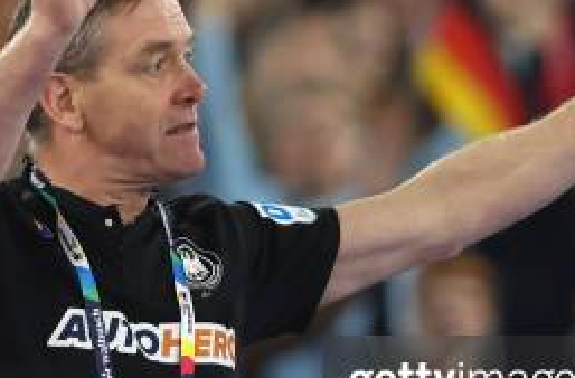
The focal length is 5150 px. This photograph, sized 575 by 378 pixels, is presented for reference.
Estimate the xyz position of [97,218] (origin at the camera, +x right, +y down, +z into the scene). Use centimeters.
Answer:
(-31, 5, 836)

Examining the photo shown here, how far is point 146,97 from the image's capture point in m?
8.43

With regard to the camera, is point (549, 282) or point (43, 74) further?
point (549, 282)

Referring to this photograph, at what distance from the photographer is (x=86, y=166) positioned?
27.9 ft

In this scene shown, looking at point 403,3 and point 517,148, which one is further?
point 403,3

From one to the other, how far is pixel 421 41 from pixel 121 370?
447 inches

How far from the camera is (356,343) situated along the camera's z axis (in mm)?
10376

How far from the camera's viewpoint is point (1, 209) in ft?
27.0

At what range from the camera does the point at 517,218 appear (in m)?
9.02

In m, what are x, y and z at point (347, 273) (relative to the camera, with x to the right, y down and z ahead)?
(0.11, 0.15, 8.98)

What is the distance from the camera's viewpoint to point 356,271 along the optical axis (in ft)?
29.5

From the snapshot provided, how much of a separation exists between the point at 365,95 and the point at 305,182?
80.0 inches

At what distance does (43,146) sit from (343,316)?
6795mm

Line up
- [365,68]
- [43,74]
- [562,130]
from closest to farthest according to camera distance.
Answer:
[43,74] < [562,130] < [365,68]

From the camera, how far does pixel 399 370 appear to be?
10181 millimetres

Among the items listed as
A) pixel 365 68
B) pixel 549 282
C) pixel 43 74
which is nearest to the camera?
pixel 43 74

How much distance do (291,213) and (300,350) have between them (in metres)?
6.25

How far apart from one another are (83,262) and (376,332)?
23.8 feet

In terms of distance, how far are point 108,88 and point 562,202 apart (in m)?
8.05

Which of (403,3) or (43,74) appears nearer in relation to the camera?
(43,74)

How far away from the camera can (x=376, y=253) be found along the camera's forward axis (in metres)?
9.00

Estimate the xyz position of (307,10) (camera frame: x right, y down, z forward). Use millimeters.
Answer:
(80, -713, 20546)

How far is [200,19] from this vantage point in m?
19.2
